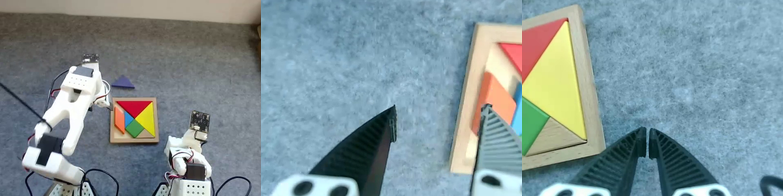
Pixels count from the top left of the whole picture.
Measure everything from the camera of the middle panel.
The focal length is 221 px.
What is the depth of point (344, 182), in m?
0.074
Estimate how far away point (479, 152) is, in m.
0.088
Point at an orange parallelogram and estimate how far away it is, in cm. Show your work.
Location: (494, 100)
Endpoints: (477, 102), (514, 111)
Apparent size = √((514 - 477)² + (111 - 102)²) = 38 px
Real size ≈ 2.7 cm
Depth = focal length · real size / apparent size = 221 · 2.7 / 38 = 15.7 cm
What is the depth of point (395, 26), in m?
0.139
